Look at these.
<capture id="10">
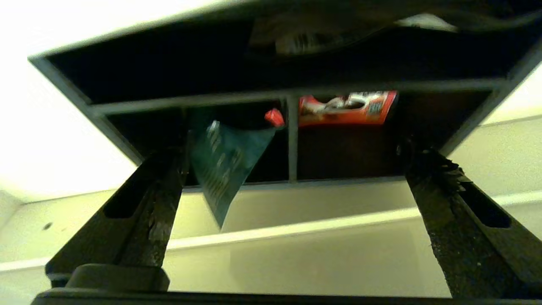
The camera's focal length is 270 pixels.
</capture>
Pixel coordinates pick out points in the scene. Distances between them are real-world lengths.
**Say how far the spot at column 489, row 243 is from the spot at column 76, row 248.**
10.6 cm

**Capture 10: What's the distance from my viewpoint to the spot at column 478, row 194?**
8.9 cm

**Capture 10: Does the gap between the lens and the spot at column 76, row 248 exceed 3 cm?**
yes

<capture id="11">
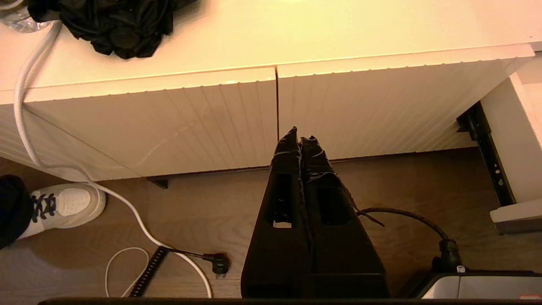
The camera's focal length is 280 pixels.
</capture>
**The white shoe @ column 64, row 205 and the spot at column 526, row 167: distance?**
93.2 cm

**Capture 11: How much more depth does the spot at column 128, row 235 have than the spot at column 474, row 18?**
37.0 cm

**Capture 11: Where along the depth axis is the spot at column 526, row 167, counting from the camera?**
36.9 cm

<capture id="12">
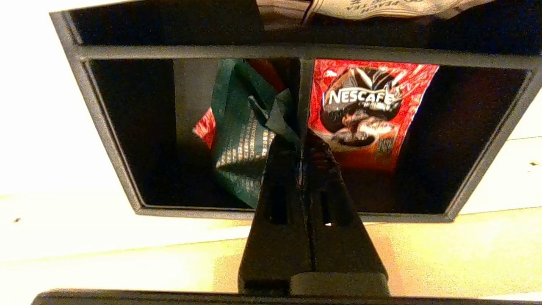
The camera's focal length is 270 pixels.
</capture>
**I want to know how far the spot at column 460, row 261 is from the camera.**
19.6 cm

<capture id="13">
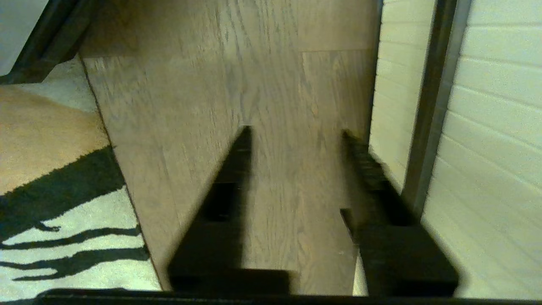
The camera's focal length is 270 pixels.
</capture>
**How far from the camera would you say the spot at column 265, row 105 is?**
50.5 cm

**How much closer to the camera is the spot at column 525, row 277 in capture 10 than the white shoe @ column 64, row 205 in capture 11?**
62.9 cm

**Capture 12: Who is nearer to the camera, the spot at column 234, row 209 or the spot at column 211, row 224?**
the spot at column 234, row 209

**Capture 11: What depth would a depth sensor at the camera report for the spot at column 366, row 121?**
43.3 cm

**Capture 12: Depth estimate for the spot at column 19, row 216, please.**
23.8 cm

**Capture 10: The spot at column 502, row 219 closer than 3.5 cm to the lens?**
no

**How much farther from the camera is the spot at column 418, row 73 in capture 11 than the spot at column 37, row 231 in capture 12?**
9.9 cm

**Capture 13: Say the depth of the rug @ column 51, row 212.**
53.7 cm

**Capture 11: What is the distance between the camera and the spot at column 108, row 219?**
72.8 cm

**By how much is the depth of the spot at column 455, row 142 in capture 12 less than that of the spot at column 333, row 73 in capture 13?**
34.3 cm

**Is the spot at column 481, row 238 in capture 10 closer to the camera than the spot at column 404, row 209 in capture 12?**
yes

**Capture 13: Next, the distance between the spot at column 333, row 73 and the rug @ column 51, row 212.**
61.7 cm

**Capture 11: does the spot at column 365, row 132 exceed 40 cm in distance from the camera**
yes

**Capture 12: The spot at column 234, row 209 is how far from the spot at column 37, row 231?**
19.2 cm

